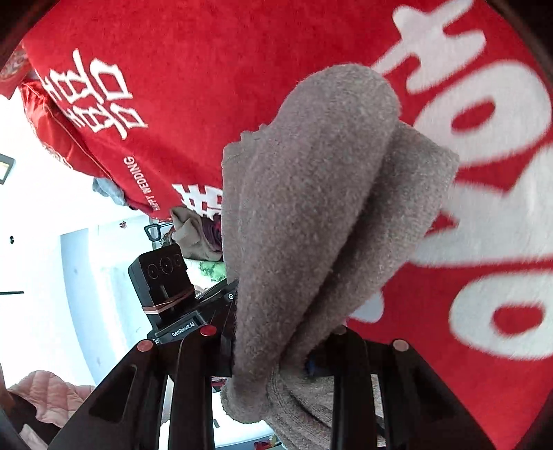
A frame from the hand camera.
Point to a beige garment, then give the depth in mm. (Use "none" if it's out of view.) 194,235, 914 millimeters
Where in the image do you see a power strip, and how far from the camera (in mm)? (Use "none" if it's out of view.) none
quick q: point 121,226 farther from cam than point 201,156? Yes
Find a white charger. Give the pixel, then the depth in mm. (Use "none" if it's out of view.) none
